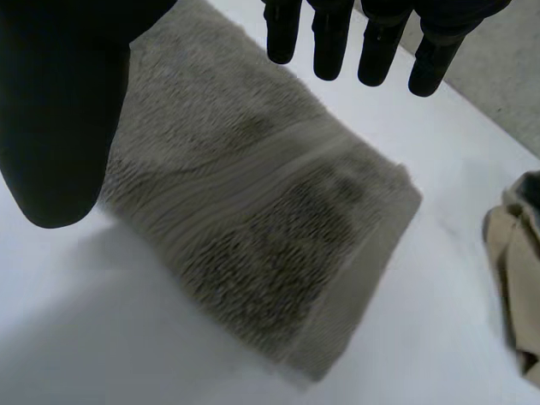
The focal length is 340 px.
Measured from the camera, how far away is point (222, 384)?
12.4 centimetres

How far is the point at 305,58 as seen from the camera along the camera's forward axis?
1.116 feet

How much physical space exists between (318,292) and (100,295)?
0.097 metres

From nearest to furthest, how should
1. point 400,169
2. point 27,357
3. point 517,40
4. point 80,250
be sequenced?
point 27,357 < point 80,250 < point 400,169 < point 517,40

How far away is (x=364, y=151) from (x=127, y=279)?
0.205 metres

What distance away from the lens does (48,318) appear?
11.1 cm

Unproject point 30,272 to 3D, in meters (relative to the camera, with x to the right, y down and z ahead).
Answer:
(-0.084, 0.025, 0.117)

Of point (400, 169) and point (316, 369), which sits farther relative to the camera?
point (400, 169)

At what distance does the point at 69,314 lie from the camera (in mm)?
115

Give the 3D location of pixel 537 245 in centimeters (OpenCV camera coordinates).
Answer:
(19.5, 3.1, 24.5)

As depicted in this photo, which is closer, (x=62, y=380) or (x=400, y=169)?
(x=62, y=380)

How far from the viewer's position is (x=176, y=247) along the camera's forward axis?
0.149 metres

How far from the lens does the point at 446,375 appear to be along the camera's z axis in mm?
174

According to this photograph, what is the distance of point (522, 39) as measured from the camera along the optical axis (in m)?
0.486

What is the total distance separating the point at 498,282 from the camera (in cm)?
24.6

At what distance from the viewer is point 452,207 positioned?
0.286 meters

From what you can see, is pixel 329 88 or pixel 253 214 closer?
pixel 253 214

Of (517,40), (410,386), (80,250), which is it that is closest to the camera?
(80,250)

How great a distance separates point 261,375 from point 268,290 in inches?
1.42

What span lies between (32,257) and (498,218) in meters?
0.330

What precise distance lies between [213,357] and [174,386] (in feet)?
0.057

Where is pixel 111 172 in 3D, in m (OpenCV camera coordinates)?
(-0.074, -0.014, 0.156)

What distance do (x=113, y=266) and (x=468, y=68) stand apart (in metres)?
0.606
